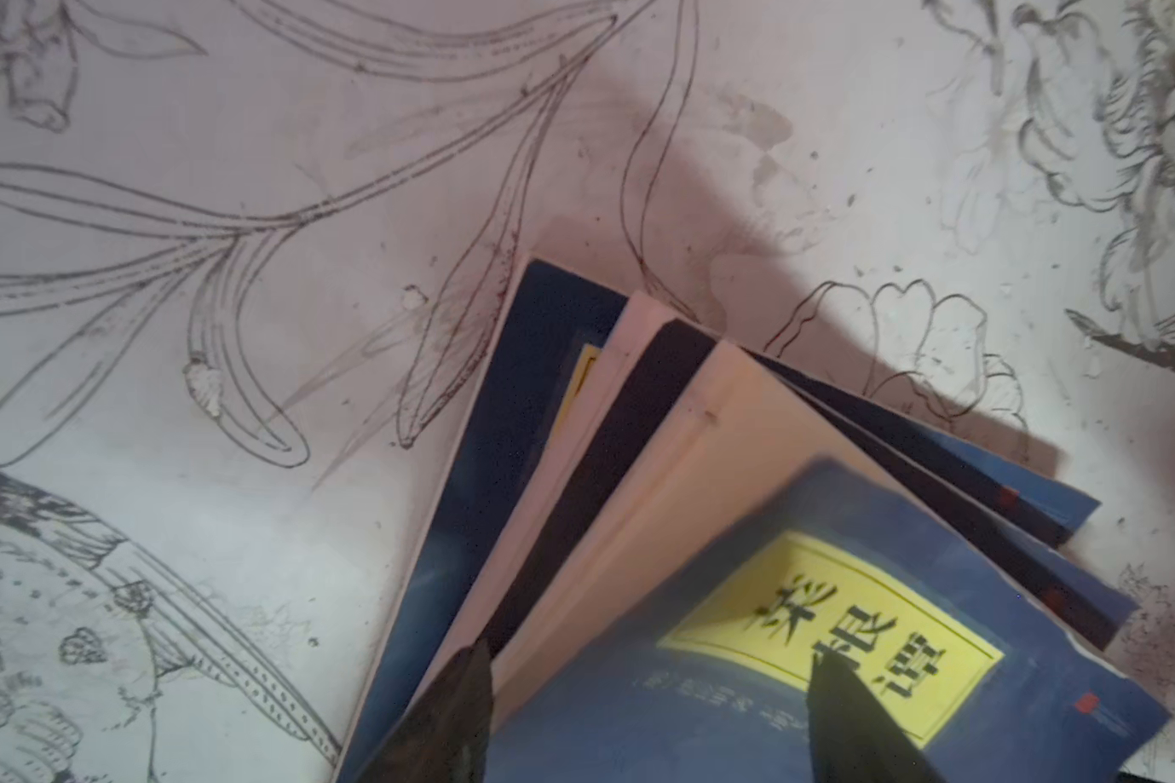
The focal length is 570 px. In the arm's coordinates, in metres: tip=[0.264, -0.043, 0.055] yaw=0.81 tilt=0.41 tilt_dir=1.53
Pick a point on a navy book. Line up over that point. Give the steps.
Navy book: pixel (648, 769)
Going straight down, the gripper lands at: (626, 653)
Offset right in the image ≈ 0.006 m
Offset up in the image ≈ -0.031 m
Image right, in the arm's axes = (cos(yaw), sin(yaw)) = (cos(0.81), sin(0.81)) = (0.689, 0.724)
Image up, in the arm's axes = (-sin(yaw), cos(yaw)) = (-0.724, 0.689)
Move = offset right · image right + offset up · image up = 0.006 · (0.689, 0.724) + (-0.031) · (-0.724, 0.689) = (0.027, -0.017) m
Goal = tip + move = (0.264, -0.043) + (0.027, -0.017) = (0.291, -0.060) m
Distance to move = √(0.027² + (-0.017)²) = 0.032 m
Lined up before the move (within 0.02 m)? 0.032 ≥ 0.02, so no
